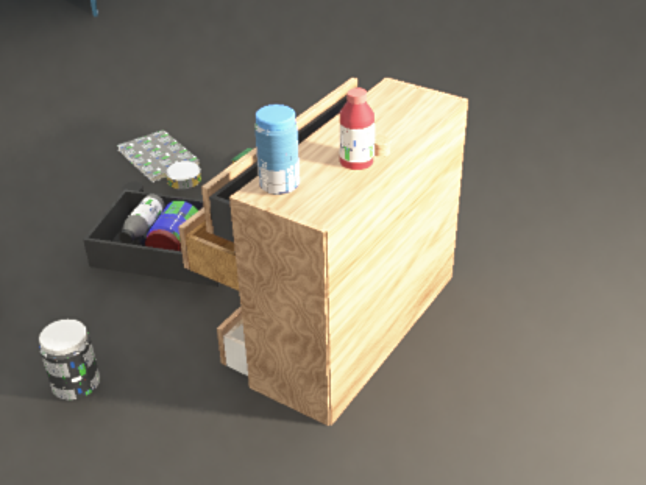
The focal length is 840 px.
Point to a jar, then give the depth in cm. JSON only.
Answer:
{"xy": [69, 359], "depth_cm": 148.8}

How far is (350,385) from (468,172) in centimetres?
83.8

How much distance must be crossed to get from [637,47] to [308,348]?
1.894m

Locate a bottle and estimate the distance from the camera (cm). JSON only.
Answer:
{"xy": [142, 219], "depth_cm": 185.2}

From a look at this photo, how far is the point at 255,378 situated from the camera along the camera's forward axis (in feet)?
5.042

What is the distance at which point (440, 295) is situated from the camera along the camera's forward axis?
175.9cm

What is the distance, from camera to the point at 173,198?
1.939 m

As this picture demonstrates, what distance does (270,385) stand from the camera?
152.2cm

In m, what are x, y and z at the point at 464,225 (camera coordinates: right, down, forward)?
(0.331, -0.040, 1.957)

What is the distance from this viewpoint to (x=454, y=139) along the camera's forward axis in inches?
61.27

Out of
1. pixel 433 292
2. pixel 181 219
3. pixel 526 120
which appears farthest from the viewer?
pixel 526 120

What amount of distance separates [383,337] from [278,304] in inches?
10.72

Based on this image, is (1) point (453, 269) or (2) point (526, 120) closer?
(1) point (453, 269)

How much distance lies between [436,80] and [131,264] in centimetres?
119.2

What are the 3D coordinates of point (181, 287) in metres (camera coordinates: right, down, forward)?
(-0.300, 0.096, 1.799)

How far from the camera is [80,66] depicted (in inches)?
105.55

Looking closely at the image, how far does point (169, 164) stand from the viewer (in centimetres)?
217.0

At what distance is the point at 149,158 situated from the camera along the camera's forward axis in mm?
2197

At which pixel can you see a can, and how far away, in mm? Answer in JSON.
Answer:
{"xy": [183, 175], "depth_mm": 2089}
